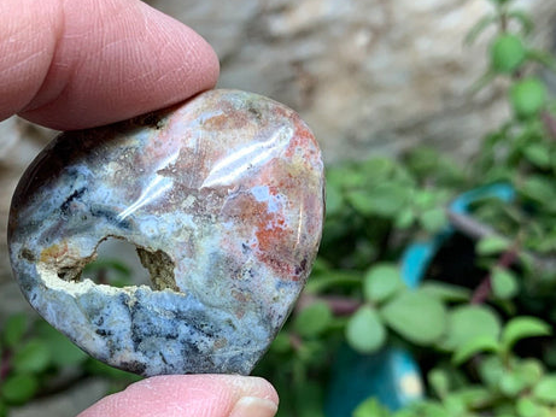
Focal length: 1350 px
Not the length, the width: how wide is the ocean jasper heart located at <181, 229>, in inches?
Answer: 1.4 in.
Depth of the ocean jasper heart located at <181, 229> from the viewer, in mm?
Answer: 150 mm.
